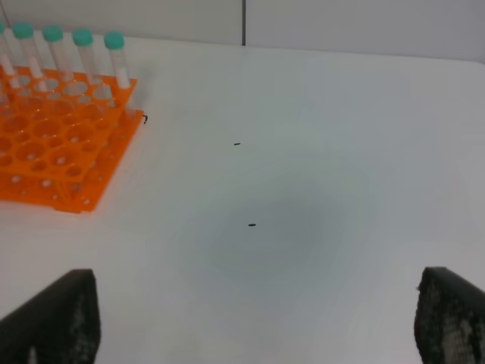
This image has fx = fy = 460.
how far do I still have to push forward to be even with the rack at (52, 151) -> 0.352 m
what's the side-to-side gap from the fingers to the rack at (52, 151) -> left 0.197 m
